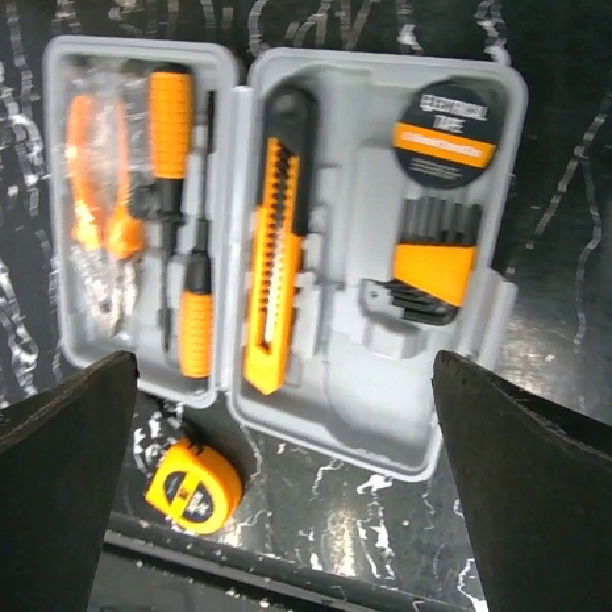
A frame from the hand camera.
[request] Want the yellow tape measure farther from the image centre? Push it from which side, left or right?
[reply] right
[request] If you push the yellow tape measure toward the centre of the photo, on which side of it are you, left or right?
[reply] left
